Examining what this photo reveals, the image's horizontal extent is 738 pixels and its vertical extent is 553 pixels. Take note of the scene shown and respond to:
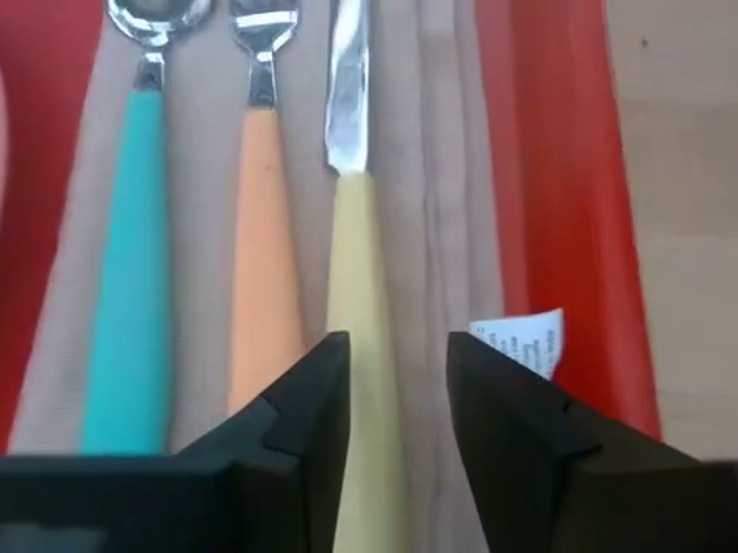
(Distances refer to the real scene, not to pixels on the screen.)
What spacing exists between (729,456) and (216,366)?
5.22 inches

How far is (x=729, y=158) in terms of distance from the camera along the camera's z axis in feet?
0.50

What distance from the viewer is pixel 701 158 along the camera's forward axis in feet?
0.51

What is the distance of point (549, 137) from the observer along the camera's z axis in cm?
13.7

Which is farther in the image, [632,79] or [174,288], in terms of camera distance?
[632,79]

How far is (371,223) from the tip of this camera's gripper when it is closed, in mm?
40

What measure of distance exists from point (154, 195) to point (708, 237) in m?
0.16

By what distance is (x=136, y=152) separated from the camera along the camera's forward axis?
0.14 metres

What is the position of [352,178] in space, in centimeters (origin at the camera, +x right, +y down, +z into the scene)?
(-0.5, -2.7, 13.8)

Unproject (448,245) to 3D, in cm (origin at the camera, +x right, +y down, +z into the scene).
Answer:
(2.1, -0.9, 13.7)

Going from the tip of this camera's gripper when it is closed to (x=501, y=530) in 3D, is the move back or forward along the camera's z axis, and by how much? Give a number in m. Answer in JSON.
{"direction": "back", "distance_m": 0.032}

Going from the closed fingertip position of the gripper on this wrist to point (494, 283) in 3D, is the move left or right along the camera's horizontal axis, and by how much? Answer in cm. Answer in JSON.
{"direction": "right", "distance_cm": 2.5}

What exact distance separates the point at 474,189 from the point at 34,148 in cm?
14.3

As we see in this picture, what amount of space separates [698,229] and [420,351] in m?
0.09

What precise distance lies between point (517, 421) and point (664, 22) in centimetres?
16.7

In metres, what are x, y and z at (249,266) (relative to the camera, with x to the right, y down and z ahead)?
(-0.031, -0.003, 0.131)

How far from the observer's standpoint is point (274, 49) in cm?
15.8

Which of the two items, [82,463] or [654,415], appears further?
[654,415]

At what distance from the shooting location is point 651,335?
0.452ft

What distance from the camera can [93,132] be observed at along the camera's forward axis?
0.15 meters

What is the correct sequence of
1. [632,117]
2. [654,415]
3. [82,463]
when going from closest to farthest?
[82,463]
[654,415]
[632,117]

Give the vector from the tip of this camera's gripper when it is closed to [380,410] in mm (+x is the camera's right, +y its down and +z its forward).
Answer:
(-5, 13, 5)

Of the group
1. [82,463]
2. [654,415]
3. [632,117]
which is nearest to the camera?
[82,463]

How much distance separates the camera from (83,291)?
140 mm

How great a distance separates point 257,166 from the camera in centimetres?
14.1

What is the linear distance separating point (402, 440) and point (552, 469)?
0.06m

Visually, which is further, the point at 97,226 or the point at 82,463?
the point at 97,226
